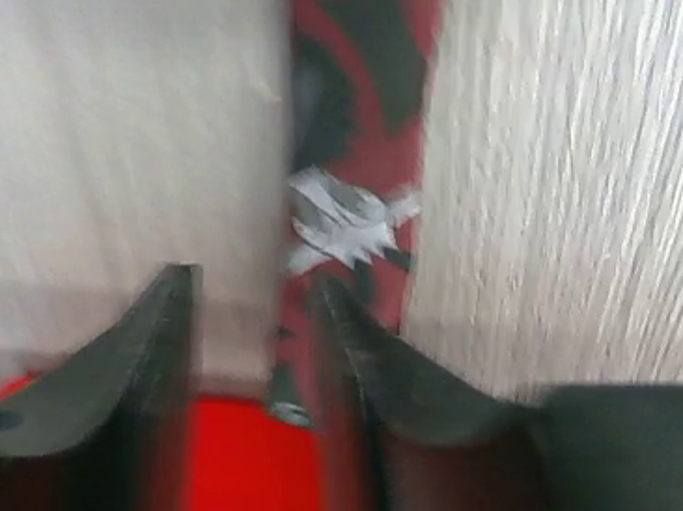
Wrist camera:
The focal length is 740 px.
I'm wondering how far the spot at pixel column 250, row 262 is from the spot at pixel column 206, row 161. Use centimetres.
3.8 centimeters
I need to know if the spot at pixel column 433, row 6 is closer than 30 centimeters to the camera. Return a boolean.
true
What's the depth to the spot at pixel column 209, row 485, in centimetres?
23.0 centimeters
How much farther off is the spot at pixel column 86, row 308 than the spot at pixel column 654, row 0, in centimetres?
8.2 centimeters
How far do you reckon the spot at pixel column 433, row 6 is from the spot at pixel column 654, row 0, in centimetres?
4.8 centimeters
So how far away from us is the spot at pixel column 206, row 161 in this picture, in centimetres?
20.1 centimeters
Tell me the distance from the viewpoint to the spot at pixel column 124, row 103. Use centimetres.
19.1 centimeters
